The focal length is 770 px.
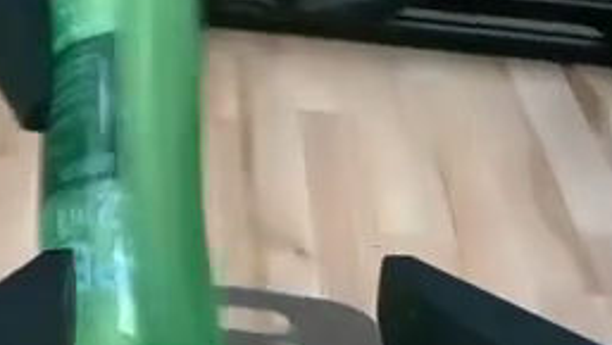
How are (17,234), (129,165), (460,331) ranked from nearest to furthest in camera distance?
(460,331) < (129,165) < (17,234)

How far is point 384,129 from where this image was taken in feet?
1.858

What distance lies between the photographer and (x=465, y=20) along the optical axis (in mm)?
652

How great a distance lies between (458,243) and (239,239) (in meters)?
0.141

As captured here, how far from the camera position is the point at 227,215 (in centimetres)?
47.9

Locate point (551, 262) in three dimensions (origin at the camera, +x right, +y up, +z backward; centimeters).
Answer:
(14.9, -5.6, -52.1)

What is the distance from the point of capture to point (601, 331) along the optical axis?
1.624 ft

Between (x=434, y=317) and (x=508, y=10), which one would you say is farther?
(x=508, y=10)

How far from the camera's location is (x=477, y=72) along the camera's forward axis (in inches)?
25.04

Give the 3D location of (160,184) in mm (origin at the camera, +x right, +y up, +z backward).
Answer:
(-26, -2, -135)

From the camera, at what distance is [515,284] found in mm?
503

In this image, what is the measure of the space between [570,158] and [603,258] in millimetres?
86

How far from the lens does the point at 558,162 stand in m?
0.588

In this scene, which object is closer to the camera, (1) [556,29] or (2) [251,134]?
(2) [251,134]

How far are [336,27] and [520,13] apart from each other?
0.167 m

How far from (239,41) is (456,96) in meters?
0.168

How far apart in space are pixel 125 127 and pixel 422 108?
468 mm

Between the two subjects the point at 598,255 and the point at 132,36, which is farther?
the point at 598,255

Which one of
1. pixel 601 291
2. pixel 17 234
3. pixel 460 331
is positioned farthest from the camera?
pixel 601 291

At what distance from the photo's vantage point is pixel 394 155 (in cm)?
55.0

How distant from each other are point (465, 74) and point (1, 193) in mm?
367

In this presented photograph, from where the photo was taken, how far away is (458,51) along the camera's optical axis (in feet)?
2.120

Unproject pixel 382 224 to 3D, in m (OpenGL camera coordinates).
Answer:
(0.045, -0.033, -0.506)
